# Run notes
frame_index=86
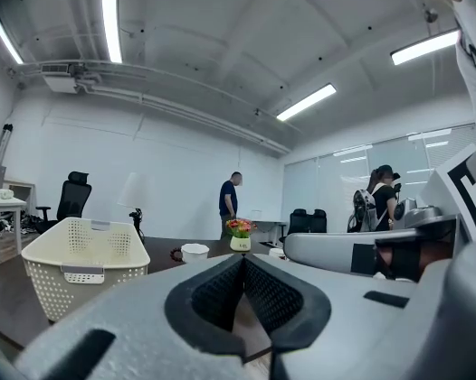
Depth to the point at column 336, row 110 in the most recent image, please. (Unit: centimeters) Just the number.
243
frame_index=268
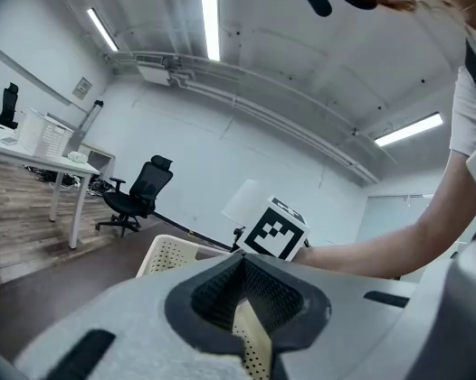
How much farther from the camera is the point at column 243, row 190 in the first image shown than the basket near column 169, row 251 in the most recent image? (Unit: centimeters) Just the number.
321
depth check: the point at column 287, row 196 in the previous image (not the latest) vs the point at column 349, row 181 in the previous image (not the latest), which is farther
point at column 287, row 196 in the previous image (not the latest)
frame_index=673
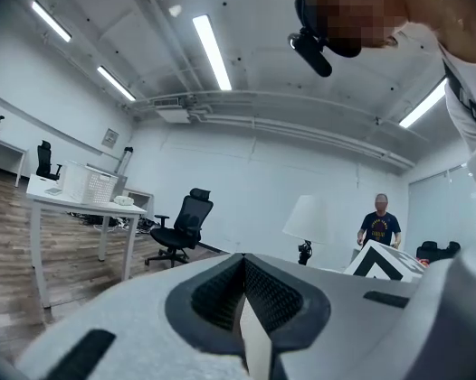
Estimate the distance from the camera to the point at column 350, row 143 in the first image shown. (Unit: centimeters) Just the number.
217
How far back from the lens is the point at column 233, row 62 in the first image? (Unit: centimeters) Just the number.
213
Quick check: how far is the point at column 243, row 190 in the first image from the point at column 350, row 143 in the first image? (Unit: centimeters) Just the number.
265
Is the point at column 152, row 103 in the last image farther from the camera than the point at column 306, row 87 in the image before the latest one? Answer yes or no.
Yes.
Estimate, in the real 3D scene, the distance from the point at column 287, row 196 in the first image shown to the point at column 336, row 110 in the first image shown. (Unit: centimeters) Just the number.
249
